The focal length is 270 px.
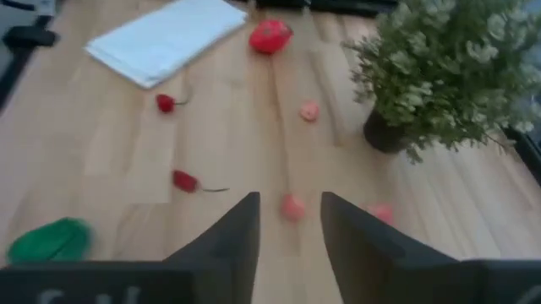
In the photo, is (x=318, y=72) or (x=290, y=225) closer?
(x=290, y=225)

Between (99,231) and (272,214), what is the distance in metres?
0.177

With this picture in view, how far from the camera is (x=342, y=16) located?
0.573 metres

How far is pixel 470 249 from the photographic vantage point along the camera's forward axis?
33.2cm

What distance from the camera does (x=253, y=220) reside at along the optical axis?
80 millimetres

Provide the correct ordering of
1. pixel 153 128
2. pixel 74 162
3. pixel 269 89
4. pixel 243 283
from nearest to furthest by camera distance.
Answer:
pixel 243 283 → pixel 74 162 → pixel 153 128 → pixel 269 89

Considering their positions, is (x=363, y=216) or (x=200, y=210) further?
(x=200, y=210)

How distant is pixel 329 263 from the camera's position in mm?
291

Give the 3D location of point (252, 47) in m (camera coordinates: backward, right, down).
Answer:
(-0.464, -0.025, -0.179)

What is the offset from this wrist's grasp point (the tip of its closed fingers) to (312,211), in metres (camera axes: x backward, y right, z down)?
(-0.212, 0.042, 0.049)

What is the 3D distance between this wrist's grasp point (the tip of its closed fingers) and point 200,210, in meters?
0.211

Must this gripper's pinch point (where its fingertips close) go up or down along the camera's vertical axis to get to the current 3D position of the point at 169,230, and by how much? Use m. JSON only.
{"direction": "down", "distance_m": 0.061}

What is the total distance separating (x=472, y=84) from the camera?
24.1 centimetres

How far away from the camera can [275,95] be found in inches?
16.27

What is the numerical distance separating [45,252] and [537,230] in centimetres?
55.9

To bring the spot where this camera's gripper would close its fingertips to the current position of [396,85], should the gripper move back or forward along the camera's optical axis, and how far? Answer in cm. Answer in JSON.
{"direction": "forward", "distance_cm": 15.2}

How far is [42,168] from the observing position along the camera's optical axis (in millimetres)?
291

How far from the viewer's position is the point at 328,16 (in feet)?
1.848

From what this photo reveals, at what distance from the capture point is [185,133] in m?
0.348

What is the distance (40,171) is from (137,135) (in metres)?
0.103

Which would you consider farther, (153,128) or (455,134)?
(153,128)

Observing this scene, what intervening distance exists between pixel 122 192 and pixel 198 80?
191 mm

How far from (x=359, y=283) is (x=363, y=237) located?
0.013 meters

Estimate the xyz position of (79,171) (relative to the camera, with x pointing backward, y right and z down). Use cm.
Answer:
(-29.7, -20.5, 2.0)

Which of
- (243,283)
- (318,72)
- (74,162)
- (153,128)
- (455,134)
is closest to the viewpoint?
(243,283)

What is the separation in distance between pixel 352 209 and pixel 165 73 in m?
0.367

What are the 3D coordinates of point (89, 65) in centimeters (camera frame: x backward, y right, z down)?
(-37.9, -24.9, -12.3)
